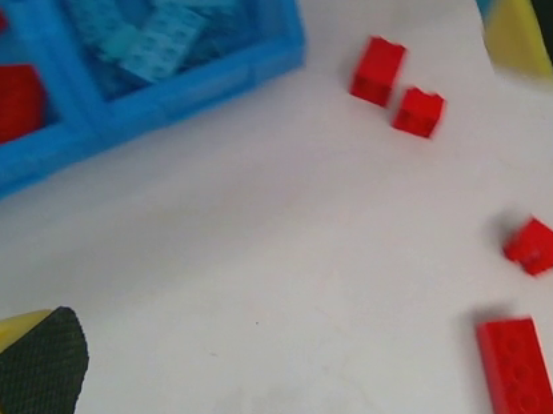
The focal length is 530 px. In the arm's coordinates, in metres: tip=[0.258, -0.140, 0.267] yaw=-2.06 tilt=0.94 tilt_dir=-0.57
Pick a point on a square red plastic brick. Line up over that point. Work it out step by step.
Square red plastic brick: pixel (376, 73)
Going straight down, the gripper lands at: (295, 394)
Error right in the image: about 0.054 m
Error up in the image: about 0.212 m
Image right, in the arm's axes = (cos(yaw), sin(yaw)) = (cos(-2.06), sin(-2.06)) = (-0.470, -0.883)
Image up, in the arm's axes = (-sin(yaw), cos(yaw)) = (0.883, -0.470)
Move = error right * image right + error up * image up = 0.054 * (-0.470, -0.883) + 0.212 * (0.883, -0.470) = (0.162, -0.147) m
Target = tip + move = (0.258, -0.140) + (0.162, -0.147) = (0.420, -0.287) m
Distance to move = sqrt(0.162^2 + (-0.147)^2) = 0.219 m
Lined up to begin with (within 0.02 m)? 0.219 >= 0.02, so no
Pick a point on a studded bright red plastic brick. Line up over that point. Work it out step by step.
Studded bright red plastic brick: pixel (512, 360)
Going straight down, the gripper lands at: (295, 394)
Error right in the image: about 0.131 m
Error up in the image: about 0.018 m
Image right, in the arm's axes = (cos(yaw), sin(yaw)) = (cos(-2.06), sin(-2.06)) = (-0.470, -0.883)
Image up, in the arm's axes = (-sin(yaw), cos(yaw)) = (0.883, -0.470)
Move = error right * image right + error up * image up = 0.131 * (-0.470, -0.883) + 0.018 * (0.883, -0.470) = (-0.046, -0.124) m
Target = tip + move = (0.258, -0.140) + (-0.046, -0.124) = (0.212, -0.264) m
Distance to move = sqrt((-0.046)^2 + (-0.124)^2) = 0.132 m
Lined up to begin with (within 0.02 m)? 0.132 >= 0.02, so no
